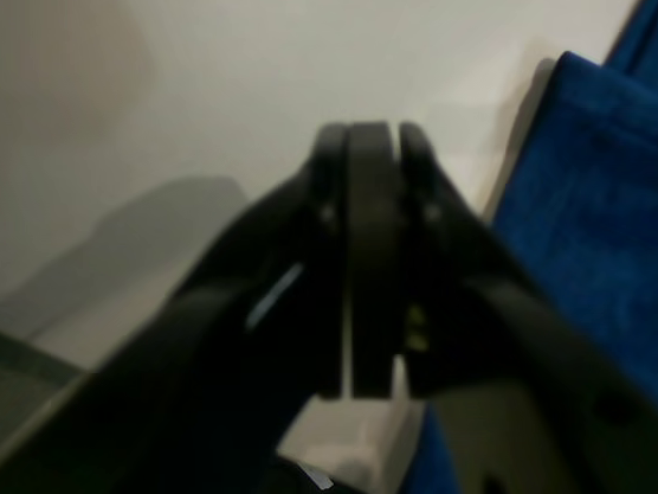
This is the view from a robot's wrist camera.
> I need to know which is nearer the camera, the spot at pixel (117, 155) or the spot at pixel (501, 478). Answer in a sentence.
Measured from the camera, the closer of the spot at pixel (117, 155) and the spot at pixel (501, 478) is the spot at pixel (501, 478).
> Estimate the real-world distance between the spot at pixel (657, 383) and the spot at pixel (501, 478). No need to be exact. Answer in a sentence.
Going straight from the spot at pixel (657, 383) to the spot at pixel (501, 478) covers 5 inches.
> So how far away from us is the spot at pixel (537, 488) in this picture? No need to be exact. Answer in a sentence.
Along the camera's viewing axis, the spot at pixel (537, 488) is 3 inches out.
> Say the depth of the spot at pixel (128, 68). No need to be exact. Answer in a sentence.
In this image, the depth of the spot at pixel (128, 68) is roughly 6 inches.
